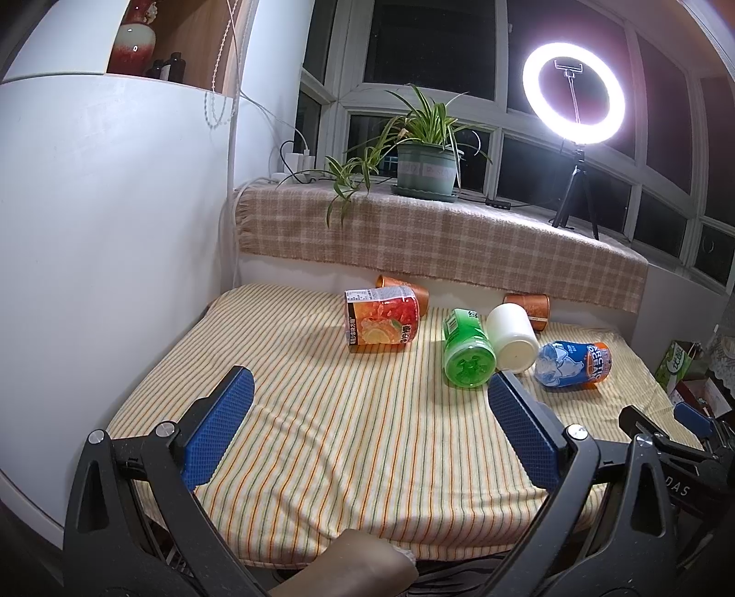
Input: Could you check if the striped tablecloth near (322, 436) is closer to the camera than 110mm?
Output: no
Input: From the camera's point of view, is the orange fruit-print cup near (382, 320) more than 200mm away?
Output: yes
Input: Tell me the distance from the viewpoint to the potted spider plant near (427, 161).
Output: The depth is 518mm.
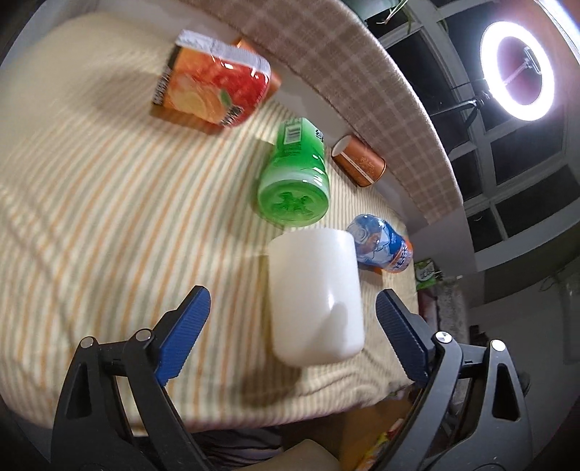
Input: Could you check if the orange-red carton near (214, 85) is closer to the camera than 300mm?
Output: yes
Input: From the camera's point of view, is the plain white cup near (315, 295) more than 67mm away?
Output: yes
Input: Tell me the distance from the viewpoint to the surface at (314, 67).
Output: The depth is 263mm.
